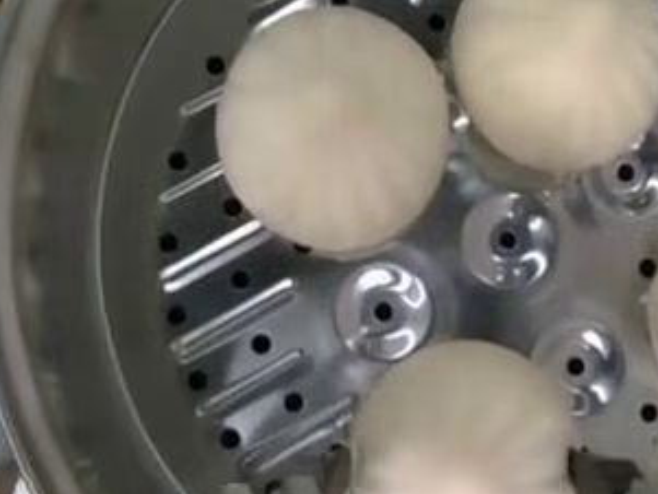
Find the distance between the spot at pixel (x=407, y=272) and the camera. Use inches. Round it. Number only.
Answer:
10
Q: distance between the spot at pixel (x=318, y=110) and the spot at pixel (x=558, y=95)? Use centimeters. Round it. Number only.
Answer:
7
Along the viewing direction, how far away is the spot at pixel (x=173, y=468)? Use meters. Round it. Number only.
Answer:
0.24
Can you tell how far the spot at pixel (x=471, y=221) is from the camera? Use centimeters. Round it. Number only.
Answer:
26
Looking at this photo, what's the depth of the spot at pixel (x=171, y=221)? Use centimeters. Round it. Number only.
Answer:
26
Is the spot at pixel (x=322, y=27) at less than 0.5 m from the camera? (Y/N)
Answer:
Y
